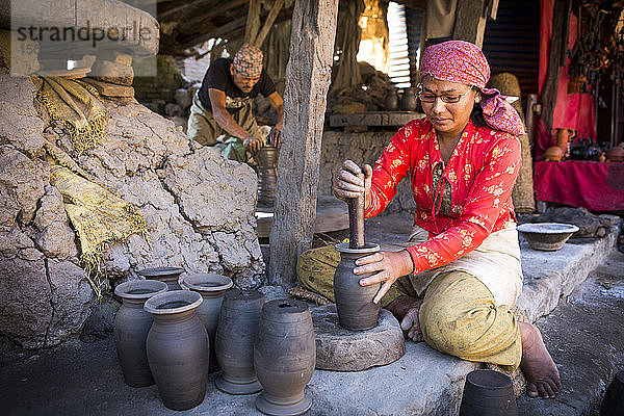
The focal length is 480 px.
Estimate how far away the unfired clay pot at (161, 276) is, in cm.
210.7
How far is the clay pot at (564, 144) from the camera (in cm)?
642.6
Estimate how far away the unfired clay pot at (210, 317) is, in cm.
190.0
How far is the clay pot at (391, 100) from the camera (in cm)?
628.9
